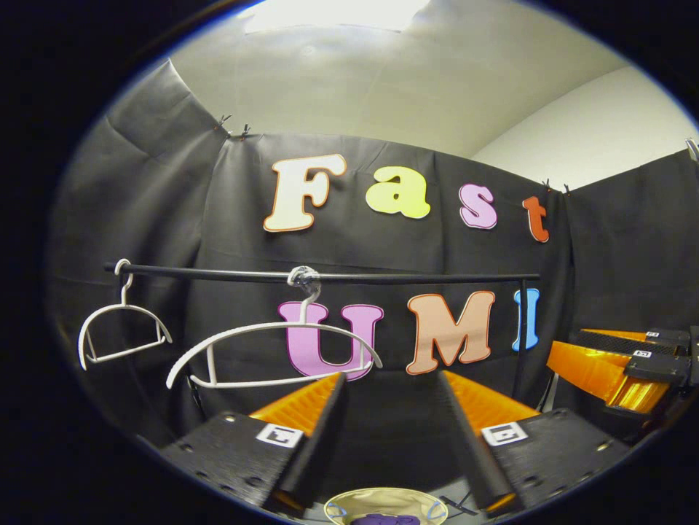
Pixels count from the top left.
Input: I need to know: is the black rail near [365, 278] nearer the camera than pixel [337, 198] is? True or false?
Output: true
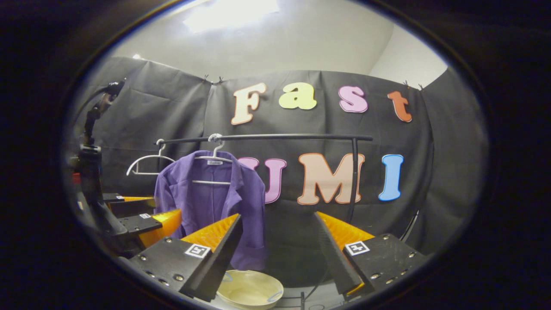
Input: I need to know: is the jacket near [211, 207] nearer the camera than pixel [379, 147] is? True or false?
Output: true
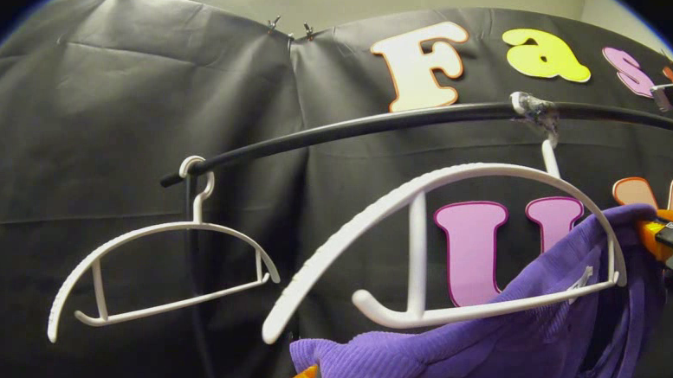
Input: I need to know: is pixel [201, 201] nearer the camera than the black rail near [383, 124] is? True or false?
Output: false
